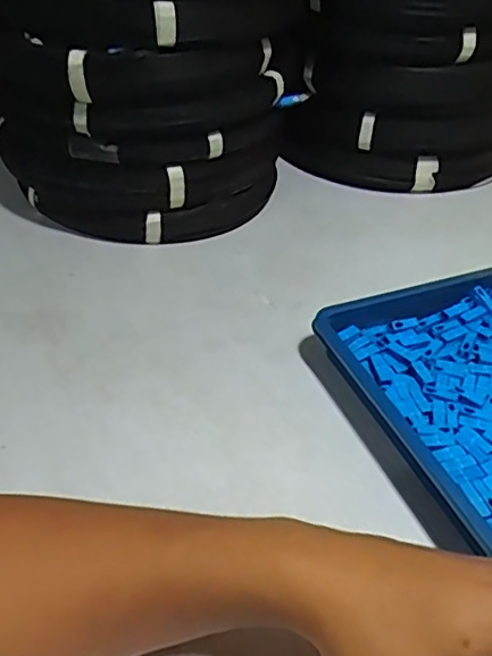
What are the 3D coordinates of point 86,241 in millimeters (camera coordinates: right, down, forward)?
(-155, -85, 616)

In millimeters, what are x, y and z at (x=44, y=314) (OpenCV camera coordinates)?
(-168, -11, 532)

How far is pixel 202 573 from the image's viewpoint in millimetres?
284

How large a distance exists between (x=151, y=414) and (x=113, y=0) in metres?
0.305

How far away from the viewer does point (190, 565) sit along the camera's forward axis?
0.285 meters

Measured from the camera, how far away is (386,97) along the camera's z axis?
0.670 meters

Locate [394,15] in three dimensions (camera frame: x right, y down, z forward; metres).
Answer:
(0.149, -0.313, 0.618)

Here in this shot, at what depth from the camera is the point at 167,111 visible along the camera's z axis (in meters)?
0.519

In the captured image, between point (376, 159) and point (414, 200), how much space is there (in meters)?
0.063

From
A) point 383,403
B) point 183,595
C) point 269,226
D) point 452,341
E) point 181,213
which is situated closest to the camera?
point 183,595

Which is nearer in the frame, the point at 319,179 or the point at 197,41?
the point at 197,41

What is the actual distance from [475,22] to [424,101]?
0.089 metres

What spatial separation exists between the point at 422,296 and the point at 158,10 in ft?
1.009

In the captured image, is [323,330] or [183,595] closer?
[183,595]

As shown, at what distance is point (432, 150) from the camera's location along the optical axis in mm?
694

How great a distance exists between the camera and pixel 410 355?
0.507 meters

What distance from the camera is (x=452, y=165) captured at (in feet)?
2.348

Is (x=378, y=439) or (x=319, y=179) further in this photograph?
(x=319, y=179)

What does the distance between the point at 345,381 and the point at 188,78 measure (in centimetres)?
27.3

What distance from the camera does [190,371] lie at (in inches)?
18.95

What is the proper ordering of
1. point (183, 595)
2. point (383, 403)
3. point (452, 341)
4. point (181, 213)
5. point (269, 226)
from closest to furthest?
point (183, 595)
point (383, 403)
point (452, 341)
point (181, 213)
point (269, 226)

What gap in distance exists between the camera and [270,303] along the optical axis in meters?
0.579

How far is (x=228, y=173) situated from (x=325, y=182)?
6.25 inches
